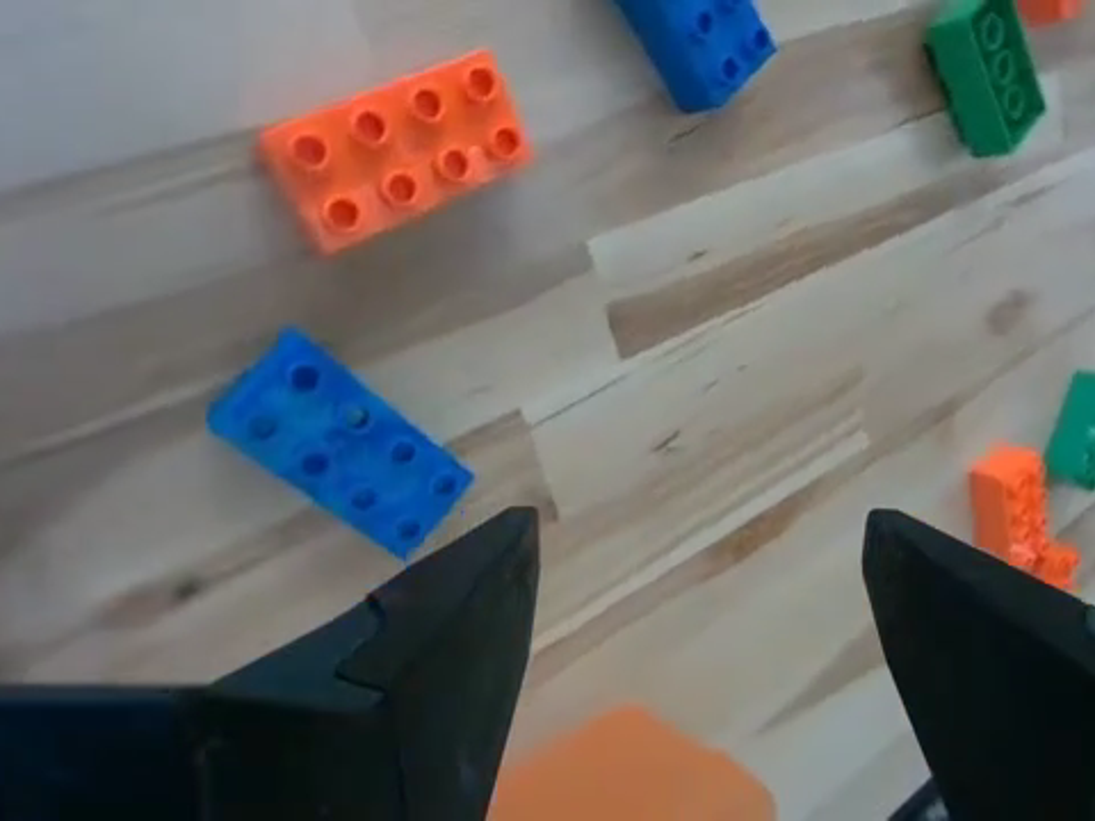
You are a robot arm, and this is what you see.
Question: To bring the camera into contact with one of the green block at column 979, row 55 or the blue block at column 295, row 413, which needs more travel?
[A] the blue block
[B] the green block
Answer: [B]

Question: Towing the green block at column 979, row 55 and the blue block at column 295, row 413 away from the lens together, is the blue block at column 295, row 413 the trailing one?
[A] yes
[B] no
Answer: [A]

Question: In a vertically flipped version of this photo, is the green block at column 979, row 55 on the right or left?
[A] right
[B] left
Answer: [A]

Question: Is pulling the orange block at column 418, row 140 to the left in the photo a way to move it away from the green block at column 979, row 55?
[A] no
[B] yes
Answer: [B]

